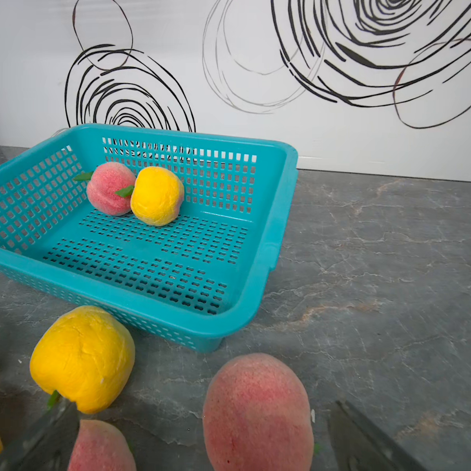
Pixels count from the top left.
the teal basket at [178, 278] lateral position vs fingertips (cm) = left: 3.7
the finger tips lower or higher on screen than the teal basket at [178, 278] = lower
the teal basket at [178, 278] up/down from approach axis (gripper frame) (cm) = down: 9.9
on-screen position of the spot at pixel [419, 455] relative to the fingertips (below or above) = below
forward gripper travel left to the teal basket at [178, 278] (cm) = 20.1
